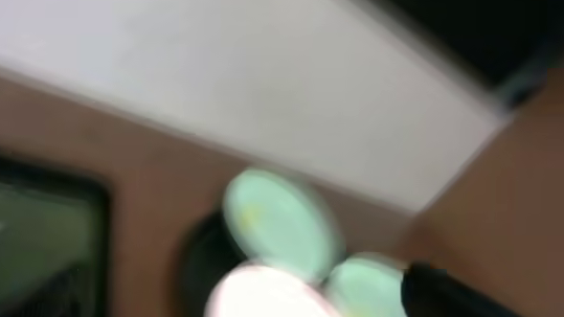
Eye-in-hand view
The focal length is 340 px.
Find any plates. Give the pixel, then the depth in cm.
Answer:
x=271, y=224, 49.5 cm
